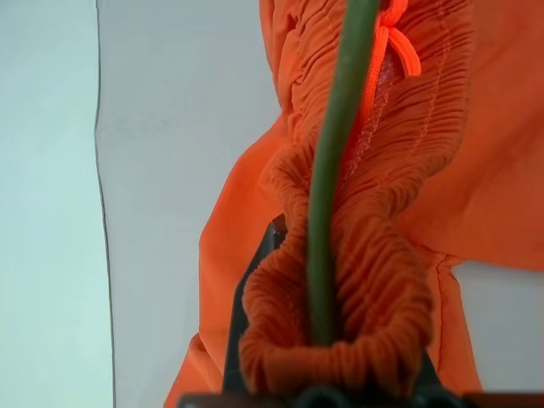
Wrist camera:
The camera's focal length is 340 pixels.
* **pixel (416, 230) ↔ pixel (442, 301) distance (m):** 0.04
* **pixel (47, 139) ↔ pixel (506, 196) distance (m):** 0.44
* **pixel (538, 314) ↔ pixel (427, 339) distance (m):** 0.16
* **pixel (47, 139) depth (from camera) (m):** 0.38
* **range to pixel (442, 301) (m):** 0.17
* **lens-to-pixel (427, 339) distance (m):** 0.06
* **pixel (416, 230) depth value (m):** 0.17
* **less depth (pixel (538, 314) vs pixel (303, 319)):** pixel (303, 319)
